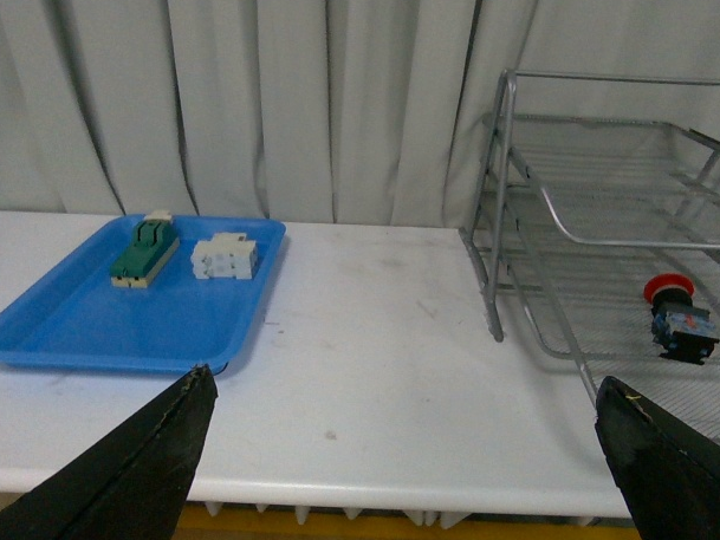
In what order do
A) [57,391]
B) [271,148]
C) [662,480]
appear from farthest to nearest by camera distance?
[271,148] → [57,391] → [662,480]

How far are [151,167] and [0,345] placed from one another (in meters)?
0.33

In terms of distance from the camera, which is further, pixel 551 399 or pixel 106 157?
pixel 106 157

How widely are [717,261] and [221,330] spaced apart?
0.58 metres

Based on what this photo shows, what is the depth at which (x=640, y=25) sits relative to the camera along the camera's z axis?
0.58 m

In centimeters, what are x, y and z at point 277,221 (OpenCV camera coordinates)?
(-12.2, -7.1, 69.5)

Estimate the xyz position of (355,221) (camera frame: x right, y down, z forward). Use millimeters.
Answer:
(-8, -77, 751)

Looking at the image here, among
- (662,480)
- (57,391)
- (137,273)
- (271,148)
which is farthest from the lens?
(271,148)

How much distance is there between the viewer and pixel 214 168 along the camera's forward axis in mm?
697

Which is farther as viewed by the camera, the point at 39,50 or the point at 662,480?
the point at 39,50

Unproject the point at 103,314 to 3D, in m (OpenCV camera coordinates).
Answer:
(-0.298, 0.052, 0.541)

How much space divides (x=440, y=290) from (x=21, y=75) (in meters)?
0.62

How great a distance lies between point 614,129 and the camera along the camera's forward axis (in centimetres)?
65.3

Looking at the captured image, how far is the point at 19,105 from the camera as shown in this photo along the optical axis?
0.66 metres

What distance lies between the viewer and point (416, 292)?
23.73 inches

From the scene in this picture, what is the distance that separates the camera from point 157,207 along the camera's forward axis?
2.428ft

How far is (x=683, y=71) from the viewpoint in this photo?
0.61 metres

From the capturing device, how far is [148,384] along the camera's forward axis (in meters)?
0.45

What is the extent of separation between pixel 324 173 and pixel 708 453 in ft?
2.15

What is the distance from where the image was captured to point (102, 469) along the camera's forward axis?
68 millimetres

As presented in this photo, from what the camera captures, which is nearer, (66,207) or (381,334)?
(381,334)

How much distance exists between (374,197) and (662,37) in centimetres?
42.2

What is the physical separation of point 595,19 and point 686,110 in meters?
0.18
